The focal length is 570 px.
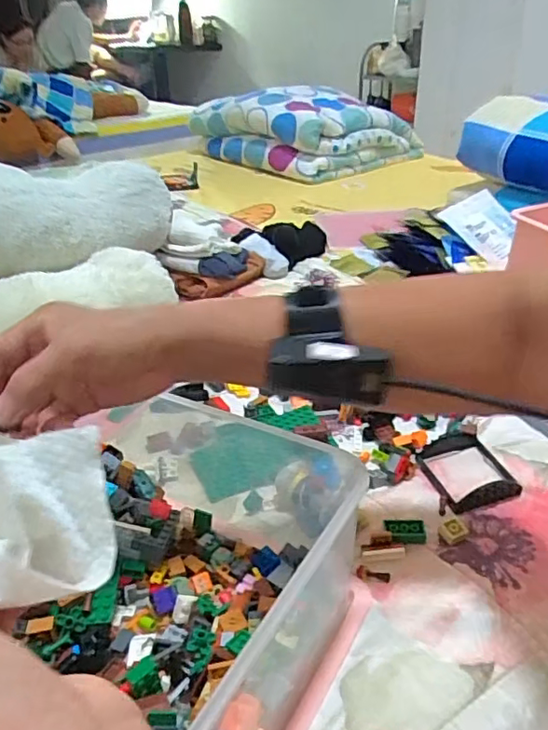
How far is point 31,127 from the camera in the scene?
1955 mm

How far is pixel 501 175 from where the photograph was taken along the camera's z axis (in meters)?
0.980

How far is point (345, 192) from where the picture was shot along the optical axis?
140.4cm

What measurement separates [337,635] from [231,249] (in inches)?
24.59

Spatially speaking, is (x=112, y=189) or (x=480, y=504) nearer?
(x=480, y=504)

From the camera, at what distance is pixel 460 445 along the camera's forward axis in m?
0.525

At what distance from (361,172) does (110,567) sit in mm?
1455

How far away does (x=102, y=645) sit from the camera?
364mm

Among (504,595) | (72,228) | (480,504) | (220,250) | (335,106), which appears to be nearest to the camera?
(504,595)

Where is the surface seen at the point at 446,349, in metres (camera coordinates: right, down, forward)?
(0.103, -0.009, 0.337)

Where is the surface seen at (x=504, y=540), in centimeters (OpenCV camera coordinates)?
(17.7, 13.5, 43.5)

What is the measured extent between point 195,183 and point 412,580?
48.74 inches

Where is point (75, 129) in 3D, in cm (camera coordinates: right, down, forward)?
(-73.3, -87.1, 209.8)

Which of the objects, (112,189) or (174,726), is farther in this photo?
(112,189)

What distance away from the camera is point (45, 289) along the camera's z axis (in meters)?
0.678

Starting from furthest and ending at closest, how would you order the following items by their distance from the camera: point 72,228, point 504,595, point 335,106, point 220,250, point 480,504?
point 335,106 → point 220,250 → point 72,228 → point 480,504 → point 504,595

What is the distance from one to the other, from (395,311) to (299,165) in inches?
45.08

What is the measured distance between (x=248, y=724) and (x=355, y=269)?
76.1 cm

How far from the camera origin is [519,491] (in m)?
0.477

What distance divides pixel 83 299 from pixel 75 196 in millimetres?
170

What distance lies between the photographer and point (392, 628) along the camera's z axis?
1.227ft

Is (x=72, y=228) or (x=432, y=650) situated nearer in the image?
(x=432, y=650)

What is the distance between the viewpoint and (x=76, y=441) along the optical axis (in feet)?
0.649
